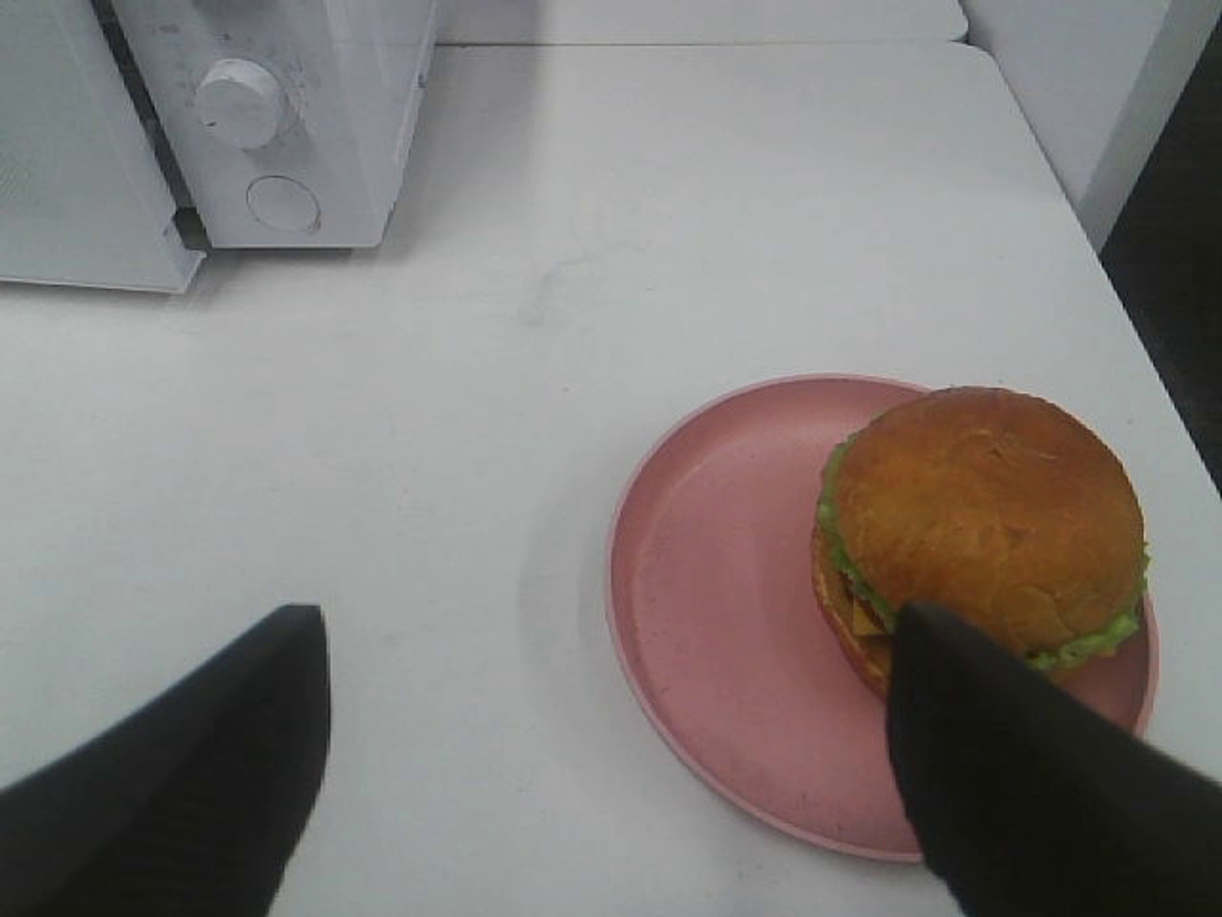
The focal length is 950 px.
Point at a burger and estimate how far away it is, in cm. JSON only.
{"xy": [986, 516], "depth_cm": 29.8}
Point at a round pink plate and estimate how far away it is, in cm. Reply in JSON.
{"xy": [716, 575], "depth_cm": 39.0}
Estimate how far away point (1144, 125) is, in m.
0.54
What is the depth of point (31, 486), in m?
0.44
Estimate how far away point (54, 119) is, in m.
0.45
